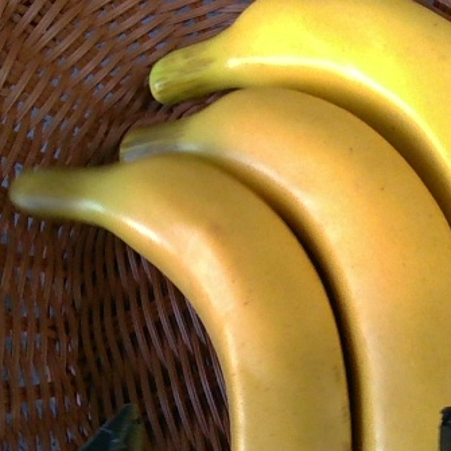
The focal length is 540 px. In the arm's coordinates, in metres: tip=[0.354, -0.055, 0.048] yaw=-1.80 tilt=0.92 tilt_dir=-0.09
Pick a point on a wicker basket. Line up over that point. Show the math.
Wicker basket: pixel (20, 326)
Spot straight below the gripper: (300, 444)
Gap right in the picture ≈ -0.096 m
Gap up in the picture ≈ 0.042 m
Picture right, in the arm's axes = (cos(yaw), sin(yaw)) = (cos(-1.80), sin(-1.80)) = (-0.227, -0.974)
Picture up, in the arm's axes = (-sin(yaw), cos(yaw)) = (0.974, -0.227)
Move = gap right × picture right + gap up × picture up = -0.096 × (-0.227, -0.974) + 0.042 × (0.974, -0.227) = (0.063, 0.084) m
New position = tip + move = (0.354, -0.055) + (0.063, 0.084) = (0.417, 0.029) m
Distance to move = √(0.063² + 0.084²) = 0.105 m
Lined up already (within 0.02 m)? 0.105 ≥ 0.02, so no
